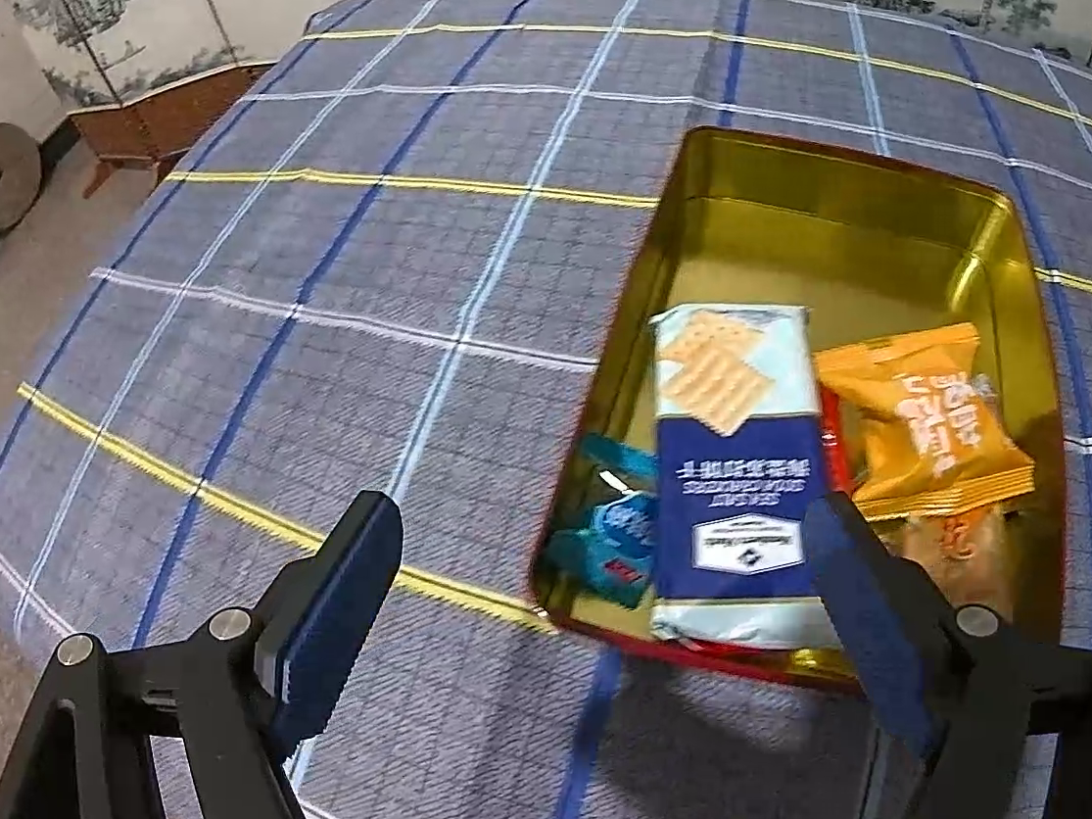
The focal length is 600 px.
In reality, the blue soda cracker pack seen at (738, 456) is 5.1 centimetres wide.
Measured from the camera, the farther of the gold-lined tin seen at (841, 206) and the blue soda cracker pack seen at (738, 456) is the gold-lined tin.
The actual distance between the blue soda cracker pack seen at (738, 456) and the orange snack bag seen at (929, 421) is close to 6.0 centimetres.
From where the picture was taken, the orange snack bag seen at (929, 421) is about 16.2 centimetres away.
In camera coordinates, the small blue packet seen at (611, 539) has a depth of 19.1 centimetres.
